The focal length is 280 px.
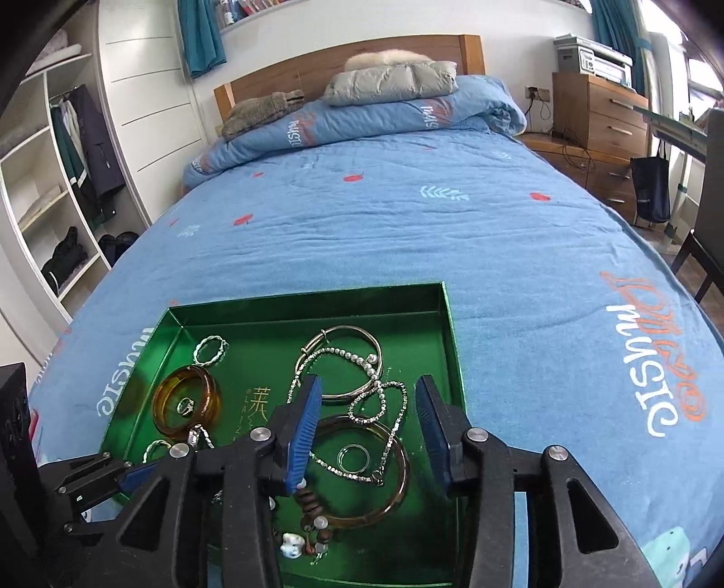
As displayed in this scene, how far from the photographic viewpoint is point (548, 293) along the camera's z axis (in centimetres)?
23.6

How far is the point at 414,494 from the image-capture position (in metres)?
0.14

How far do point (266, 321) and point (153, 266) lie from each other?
1.375 ft

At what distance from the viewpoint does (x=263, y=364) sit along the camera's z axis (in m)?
0.23

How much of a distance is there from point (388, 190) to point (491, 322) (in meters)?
0.35

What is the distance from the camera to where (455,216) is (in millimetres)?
378

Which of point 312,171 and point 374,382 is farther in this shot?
point 312,171

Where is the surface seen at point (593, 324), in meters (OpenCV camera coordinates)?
(0.208, 0.014, 0.196)

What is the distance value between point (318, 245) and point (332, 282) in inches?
3.81

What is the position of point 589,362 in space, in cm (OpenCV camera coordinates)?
(18.1, 4.4, 17.3)

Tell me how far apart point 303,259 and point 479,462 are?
0.32 metres

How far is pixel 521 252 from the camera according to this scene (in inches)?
11.41

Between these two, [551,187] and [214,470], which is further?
[551,187]

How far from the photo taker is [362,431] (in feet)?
0.57

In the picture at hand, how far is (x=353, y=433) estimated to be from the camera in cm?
17.3

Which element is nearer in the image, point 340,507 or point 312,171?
point 340,507

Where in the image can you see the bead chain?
[374,372]

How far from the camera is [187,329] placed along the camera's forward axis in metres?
0.28
